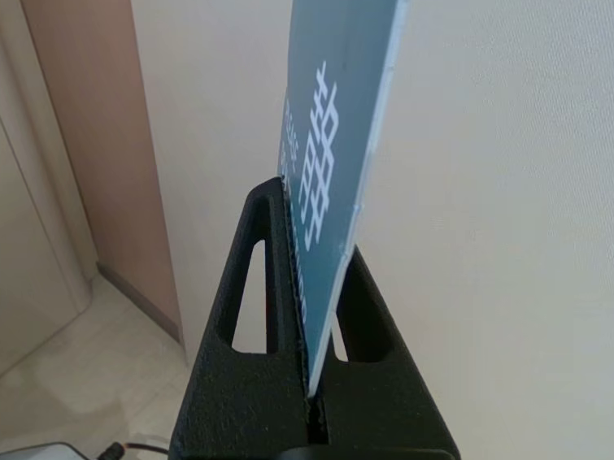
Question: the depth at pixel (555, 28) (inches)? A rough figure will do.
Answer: Approximately 11 in

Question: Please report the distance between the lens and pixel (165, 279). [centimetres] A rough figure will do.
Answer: Approximately 88 cm

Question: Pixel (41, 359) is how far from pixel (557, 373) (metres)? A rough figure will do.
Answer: Approximately 0.87 m

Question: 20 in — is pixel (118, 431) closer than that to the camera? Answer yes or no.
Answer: No

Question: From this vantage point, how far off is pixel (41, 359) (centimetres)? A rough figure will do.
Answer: Approximately 95 cm

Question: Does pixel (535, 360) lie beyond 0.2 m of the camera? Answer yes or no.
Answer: Yes

